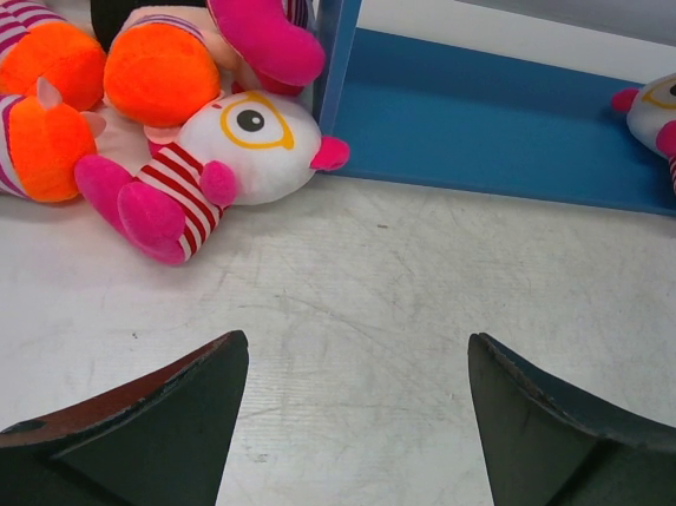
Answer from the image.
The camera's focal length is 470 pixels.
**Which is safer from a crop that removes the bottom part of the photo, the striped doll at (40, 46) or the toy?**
the striped doll

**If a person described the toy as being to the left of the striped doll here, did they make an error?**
yes

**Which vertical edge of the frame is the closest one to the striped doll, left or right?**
left

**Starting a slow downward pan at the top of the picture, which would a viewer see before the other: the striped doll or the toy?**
the striped doll

